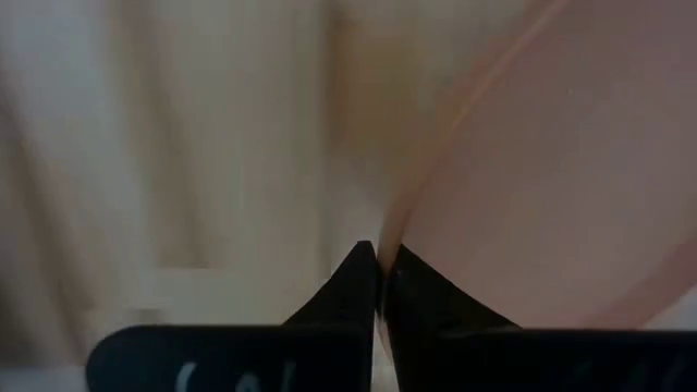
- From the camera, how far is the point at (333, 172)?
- In camera coordinates, the point at (333, 172) has a depth of 7.1 in.
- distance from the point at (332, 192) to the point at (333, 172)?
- The Euclidean distance from the point at (332, 192) to the point at (333, 172) measures 0.4 in.
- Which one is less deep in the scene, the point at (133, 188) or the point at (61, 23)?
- When the point at (133, 188) and the point at (61, 23) are compared by distance to the camera, the closer is the point at (61, 23).
